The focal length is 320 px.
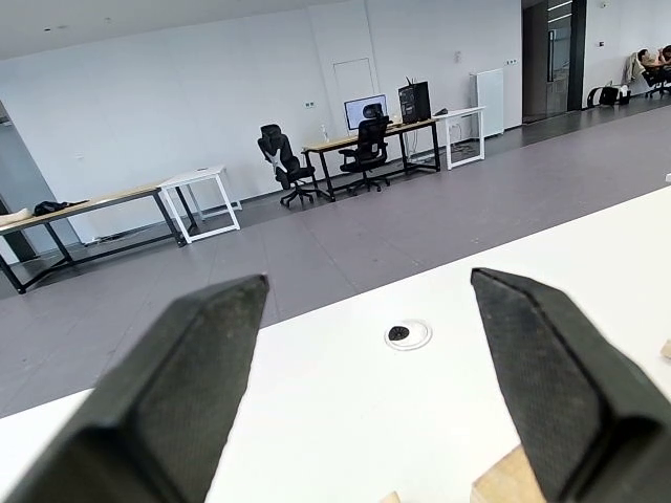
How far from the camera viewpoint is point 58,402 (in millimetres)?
422

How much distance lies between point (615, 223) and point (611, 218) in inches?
1.00

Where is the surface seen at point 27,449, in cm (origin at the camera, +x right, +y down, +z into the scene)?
(-37.6, 21.0, 35.8)

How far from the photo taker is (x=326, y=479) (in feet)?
0.87

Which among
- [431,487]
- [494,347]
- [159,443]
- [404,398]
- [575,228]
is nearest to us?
[159,443]

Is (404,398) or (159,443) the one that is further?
(404,398)

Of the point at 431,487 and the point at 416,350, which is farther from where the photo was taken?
the point at 416,350

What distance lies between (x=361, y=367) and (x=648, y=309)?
0.35 meters

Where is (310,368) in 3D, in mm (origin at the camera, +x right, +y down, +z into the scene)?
(-51, 125, 390)

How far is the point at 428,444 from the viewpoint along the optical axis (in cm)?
27.7

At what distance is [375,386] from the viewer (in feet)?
1.14

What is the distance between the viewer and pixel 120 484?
0.05 meters

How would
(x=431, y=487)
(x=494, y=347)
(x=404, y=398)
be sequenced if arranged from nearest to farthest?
(x=494, y=347) < (x=431, y=487) < (x=404, y=398)

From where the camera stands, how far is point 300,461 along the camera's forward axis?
0.937 ft

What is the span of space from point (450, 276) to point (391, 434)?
295 mm

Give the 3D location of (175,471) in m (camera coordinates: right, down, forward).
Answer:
(-0.031, 0.036, 0.056)

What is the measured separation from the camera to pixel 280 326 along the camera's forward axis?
0.48 m

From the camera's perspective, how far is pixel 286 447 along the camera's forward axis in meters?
0.30

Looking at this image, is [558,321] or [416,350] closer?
[558,321]

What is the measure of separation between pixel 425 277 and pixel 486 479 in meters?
0.33

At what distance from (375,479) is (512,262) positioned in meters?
0.40

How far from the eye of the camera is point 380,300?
49.7 cm

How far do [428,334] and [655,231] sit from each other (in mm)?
453
